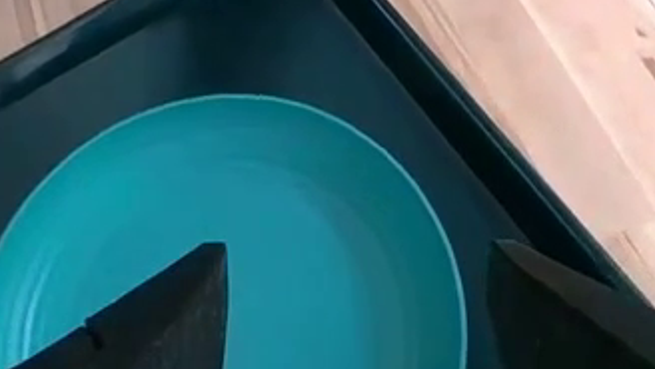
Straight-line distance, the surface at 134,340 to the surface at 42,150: 37.2 cm.
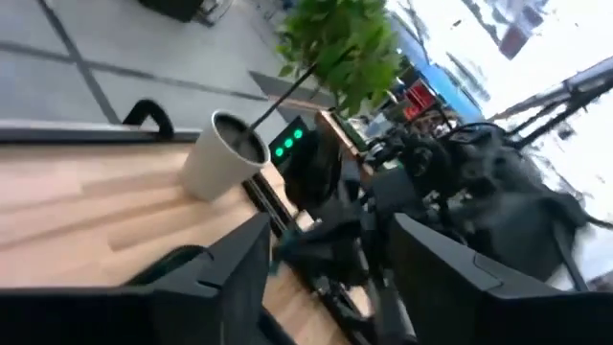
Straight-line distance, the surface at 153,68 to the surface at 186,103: 37.6 cm.
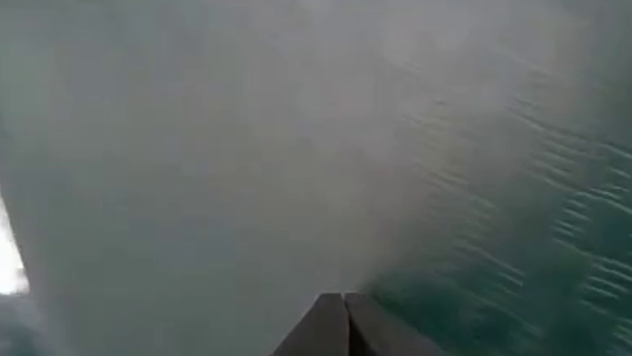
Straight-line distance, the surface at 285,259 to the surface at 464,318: 3.9 cm.
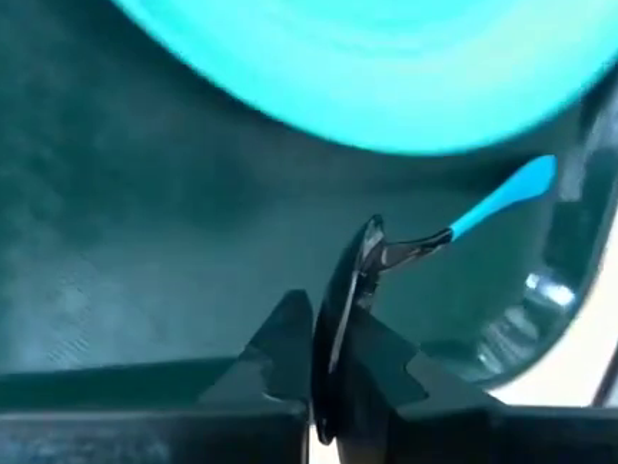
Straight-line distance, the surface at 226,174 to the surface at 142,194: 2.9 cm.
